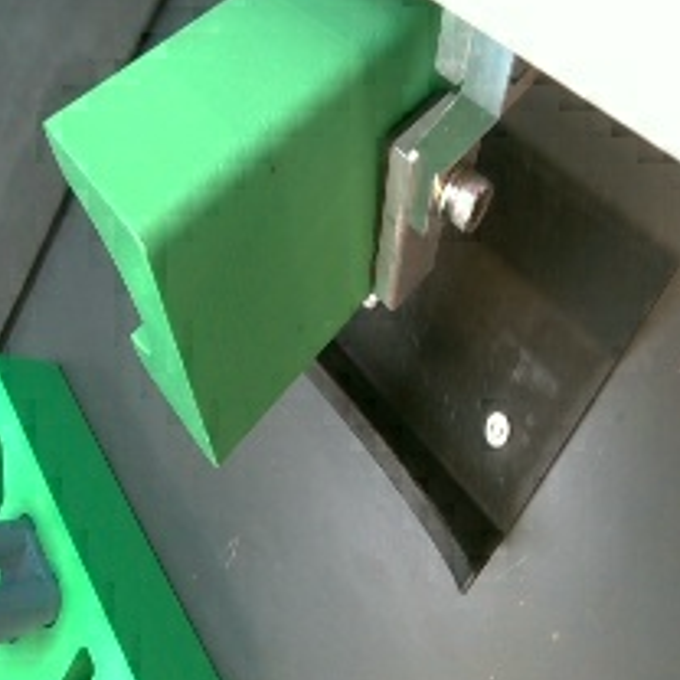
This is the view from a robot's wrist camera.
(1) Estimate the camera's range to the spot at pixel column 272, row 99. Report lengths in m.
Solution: 0.10m
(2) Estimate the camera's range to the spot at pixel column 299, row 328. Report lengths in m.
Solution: 0.13m
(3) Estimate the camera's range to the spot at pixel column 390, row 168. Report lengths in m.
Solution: 0.12m
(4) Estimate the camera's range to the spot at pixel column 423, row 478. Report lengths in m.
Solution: 0.19m
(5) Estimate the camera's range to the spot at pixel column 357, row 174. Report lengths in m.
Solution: 0.12m
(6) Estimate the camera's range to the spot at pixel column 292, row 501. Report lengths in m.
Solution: 0.27m
